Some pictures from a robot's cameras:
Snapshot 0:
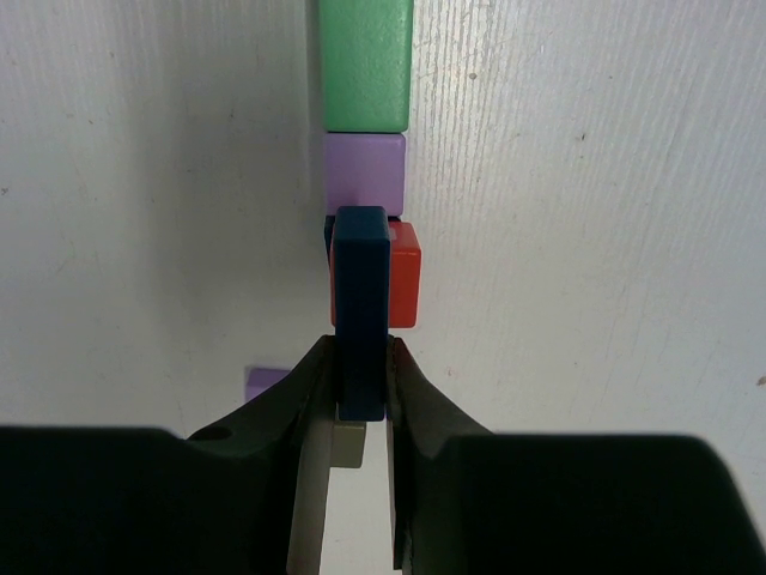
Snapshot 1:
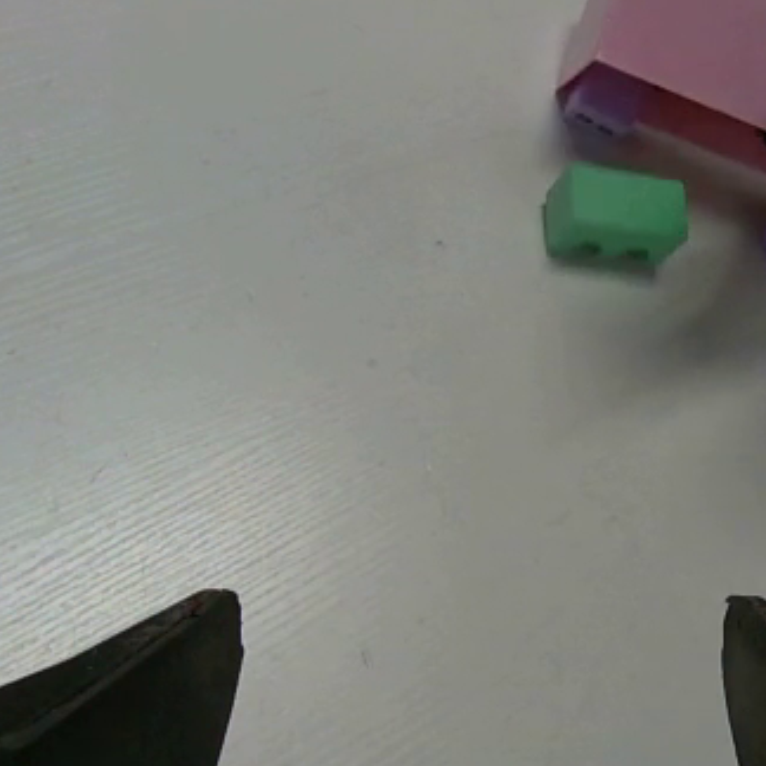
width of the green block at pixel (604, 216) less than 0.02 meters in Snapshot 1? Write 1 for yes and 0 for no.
0
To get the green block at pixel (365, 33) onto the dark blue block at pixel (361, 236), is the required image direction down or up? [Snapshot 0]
down
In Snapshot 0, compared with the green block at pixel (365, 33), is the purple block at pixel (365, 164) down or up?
down
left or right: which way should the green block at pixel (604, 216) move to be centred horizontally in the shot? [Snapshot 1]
left
